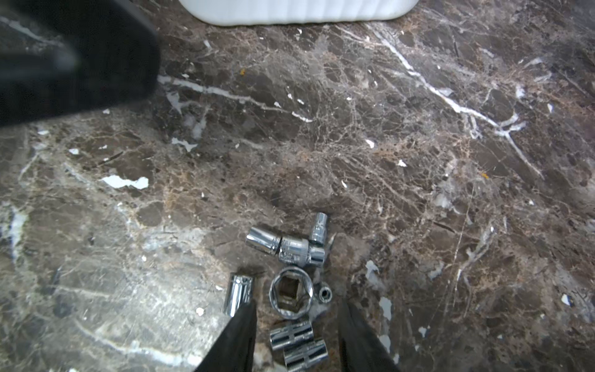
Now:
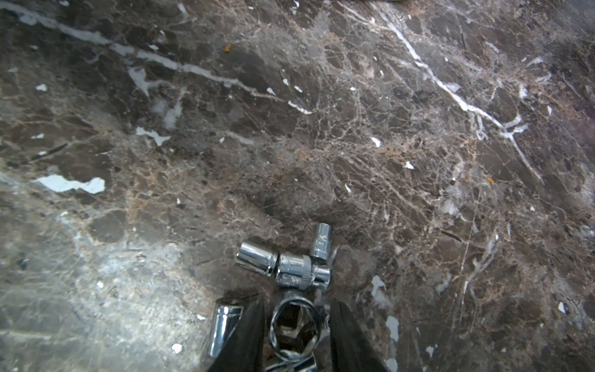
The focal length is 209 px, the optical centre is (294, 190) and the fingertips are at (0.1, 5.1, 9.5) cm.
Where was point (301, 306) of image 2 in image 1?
[299, 278]
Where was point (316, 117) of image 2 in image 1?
[316, 124]
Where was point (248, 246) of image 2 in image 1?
[255, 230]
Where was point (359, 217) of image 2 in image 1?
[354, 209]
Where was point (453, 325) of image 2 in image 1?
[446, 309]
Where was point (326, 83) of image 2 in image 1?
[325, 95]
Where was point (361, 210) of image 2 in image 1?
[356, 203]
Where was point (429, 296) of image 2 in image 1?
[422, 281]
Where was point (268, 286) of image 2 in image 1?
[273, 265]
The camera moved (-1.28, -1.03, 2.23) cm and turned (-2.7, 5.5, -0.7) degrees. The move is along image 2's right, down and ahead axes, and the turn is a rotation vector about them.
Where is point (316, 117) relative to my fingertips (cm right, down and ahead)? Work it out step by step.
Same point in image 1: (316, 124)
Lens distortion: small
Corrected for the turn = (316, 124) rotated by (2.7, -5.5, 0.7) degrees = (297, 114)
Shift in x = 297 - 316 = -19 px
Pixels from centre = 297 - 294 = 3 px
Depth = (focal length * move right - pixels from centre * move ahead) / shift = (209 * (-1.28) - 3 * 2.23) / (-19) = (-267.52 - 6.69) / (-19) = -274.21 / (-19) = 14.4 cm
Right of the camera ≈ 1.6 cm
Down from the camera ≈ -4.7 cm
Offset = (right, down, depth) - fingertips = (1.6, -4.7, 14.4) - (0.1, 5.1, 9.5) = (1.5, -9.8, 4.9) cm
Would the fingertips close on that exact spot? no
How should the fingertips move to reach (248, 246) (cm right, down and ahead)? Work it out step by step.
Same point in image 1: (255, 230)
Lens distortion: small
Corrected for the turn = (255, 230) rotated by (2.7, -5.5, 0.7) degrees = (234, 220)
Shift in y = 220 - 246 = -26 px
Pixels from centre = 220 - 190 = 30 px
Depth = (focal length * move down - pixels from centre * move ahead) / shift = (209 * (-1.03) - 30 * 2.23) / (-26) = (-215.27 - 66.9) / (-26) = -282.17 / (-26) = 10.9 cm
Right of the camera ≈ -2.4 cm
Down from the camera ≈ 2.7 cm
Offset = (right, down, depth) - fingertips = (-2.4, 2.7, 10.9) - (0.1, 5.1, 9.5) = (-2.5, -2.4, 1.4) cm
Would the fingertips close on that exact spot? no
